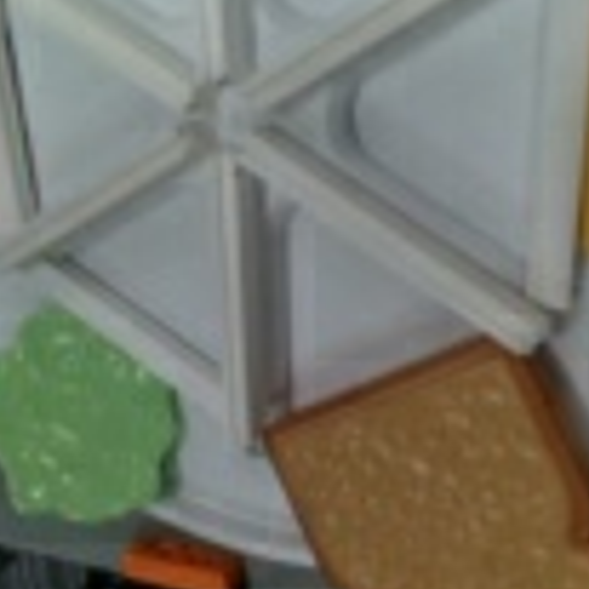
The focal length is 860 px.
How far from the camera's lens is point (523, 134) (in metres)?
0.198

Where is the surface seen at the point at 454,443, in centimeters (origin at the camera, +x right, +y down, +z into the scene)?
(4.0, 3.7, 21.5)

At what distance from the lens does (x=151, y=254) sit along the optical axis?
0.834 feet

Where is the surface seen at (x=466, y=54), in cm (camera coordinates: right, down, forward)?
(3.9, -5.5, 19.9)

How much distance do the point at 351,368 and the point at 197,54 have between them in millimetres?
92

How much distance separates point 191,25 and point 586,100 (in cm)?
9.6

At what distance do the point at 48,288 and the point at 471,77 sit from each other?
139mm

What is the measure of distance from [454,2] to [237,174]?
6.4 centimetres

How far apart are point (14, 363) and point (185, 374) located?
6.1 centimetres

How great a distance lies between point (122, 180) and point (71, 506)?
0.379ft

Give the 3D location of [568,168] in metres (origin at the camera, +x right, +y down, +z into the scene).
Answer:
(0.060, -0.027, 0.189)

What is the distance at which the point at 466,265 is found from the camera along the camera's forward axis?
0.202 metres

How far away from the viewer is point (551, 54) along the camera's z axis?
0.183m

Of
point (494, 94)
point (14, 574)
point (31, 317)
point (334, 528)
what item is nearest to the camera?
point (494, 94)

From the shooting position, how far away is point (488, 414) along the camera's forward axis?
209 millimetres

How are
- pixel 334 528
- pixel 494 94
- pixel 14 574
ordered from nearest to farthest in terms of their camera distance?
pixel 494 94 < pixel 334 528 < pixel 14 574

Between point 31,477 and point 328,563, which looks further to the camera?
point 31,477

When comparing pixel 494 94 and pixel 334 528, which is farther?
pixel 334 528

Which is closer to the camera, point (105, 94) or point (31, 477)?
point (105, 94)

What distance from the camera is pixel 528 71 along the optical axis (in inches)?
7.60

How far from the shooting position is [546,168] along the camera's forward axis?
0.627ft

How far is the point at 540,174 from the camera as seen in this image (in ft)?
0.633

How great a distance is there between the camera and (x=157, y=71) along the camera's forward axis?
0.211 m
